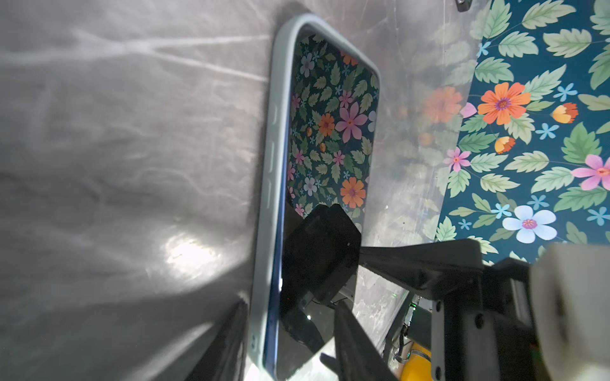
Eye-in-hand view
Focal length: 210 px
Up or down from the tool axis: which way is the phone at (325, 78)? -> up
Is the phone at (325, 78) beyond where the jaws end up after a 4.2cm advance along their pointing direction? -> yes
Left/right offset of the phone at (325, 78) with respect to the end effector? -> 1.7cm right
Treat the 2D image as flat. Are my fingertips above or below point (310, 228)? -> below
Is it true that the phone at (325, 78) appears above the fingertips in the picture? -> yes
